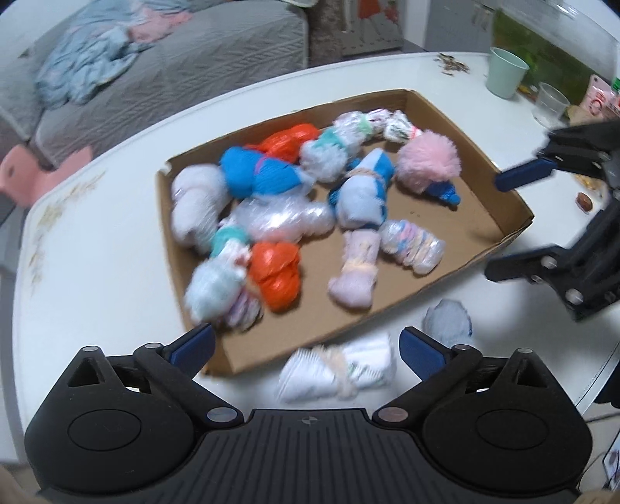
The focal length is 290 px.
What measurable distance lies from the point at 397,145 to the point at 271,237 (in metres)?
0.185

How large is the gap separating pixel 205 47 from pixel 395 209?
0.894 meters

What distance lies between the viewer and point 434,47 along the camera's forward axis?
3.210 ft

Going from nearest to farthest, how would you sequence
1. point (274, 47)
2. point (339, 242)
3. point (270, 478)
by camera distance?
1. point (270, 478)
2. point (339, 242)
3. point (274, 47)

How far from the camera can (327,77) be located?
37.4 cm

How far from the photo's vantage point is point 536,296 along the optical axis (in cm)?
22.3

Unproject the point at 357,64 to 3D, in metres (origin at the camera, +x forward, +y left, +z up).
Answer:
(0.392, -0.069, 0.339)

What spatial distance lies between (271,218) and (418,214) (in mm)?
139

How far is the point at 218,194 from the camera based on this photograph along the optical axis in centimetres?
24.2

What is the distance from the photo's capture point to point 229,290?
0.600 feet

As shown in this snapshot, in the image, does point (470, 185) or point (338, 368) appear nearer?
point (338, 368)

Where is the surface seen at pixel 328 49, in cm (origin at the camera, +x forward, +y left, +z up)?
(92.1, -4.8, 87.8)

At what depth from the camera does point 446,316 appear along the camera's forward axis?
0.192 m

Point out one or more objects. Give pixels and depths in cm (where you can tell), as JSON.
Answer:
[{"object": "clear cup", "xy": [550, 103]}, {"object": "pale green cup", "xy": [506, 71], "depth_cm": 31.1}, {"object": "white tabletop", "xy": [97, 271], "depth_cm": 24.9}]

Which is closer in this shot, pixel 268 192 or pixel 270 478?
pixel 270 478

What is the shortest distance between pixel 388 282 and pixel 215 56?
948mm

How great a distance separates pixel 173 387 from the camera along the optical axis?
6.8cm

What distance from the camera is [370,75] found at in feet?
1.231
